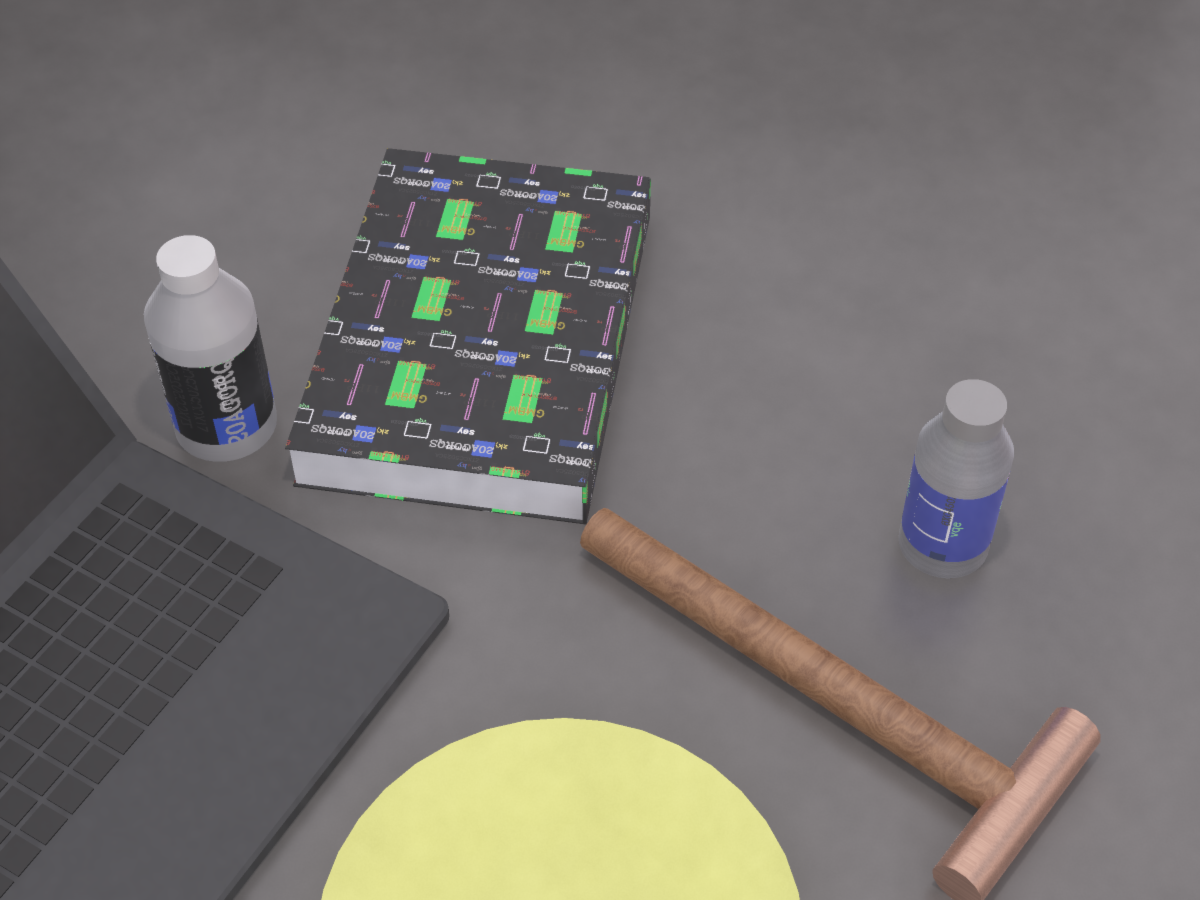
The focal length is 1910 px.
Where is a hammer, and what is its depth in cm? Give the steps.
Position in the image: (871, 709)
Endpoints: (661, 543), (1039, 822)
Size in the image = sqrt((1039 - 661)**2 + (822 - 543)**2) = 470 px
Physical size ~ 24.0 cm
Depth = focal length * physical size / size in the image = 1910 * 24.0 / 470 = 97.5 cm
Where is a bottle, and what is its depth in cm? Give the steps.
Position in the image: (957, 482)
Endpoints: (912, 466), (1004, 489)
Size in the image = sqrt((1004 - 912)**2 + (489 - 466)**2) = 95 px
Physical size ~ 4.7 cm
Depth = focal length * physical size / size in the image = 1910 * 4.7 / 95 = 94.5 cm
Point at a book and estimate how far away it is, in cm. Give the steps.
Position in the image: (476, 337)
Endpoints: (334, 303), (619, 362)
Size in the image = sqrt((619 - 334)**2 + (362 - 303)**2) = 291 px
Physical size ~ 16.9 cm
Depth = focal length * physical size / size in the image = 1910 * 16.9 / 291 = 110.9 cm
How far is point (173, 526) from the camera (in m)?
1.025
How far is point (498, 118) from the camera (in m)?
1.248
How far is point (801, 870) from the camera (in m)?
0.913
